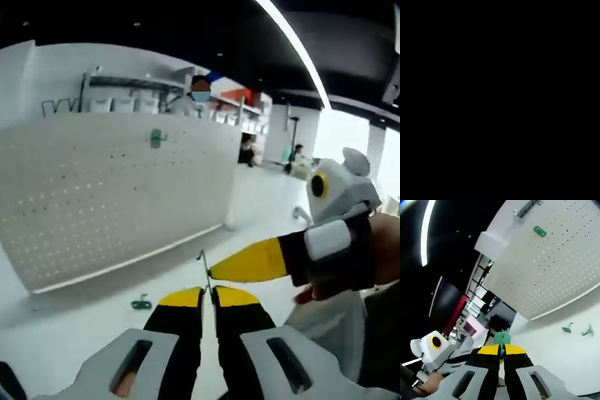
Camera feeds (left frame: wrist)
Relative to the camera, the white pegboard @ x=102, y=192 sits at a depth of 329 millimetres.
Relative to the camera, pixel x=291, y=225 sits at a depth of 721 millimetres.
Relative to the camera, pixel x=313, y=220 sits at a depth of 165 millimetres.
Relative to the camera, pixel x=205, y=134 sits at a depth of 467 millimetres.
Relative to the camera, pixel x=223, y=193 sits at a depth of 617 millimetres.
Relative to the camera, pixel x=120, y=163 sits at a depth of 336 millimetres.
